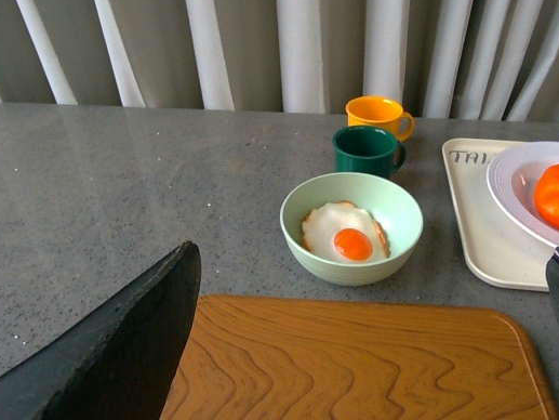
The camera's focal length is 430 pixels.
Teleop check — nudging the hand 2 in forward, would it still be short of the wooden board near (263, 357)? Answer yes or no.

yes

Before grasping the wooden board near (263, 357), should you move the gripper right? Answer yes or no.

no

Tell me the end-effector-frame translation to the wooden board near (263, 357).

left: 2.3 in / down: 8.2 in / forward: 4.9 in

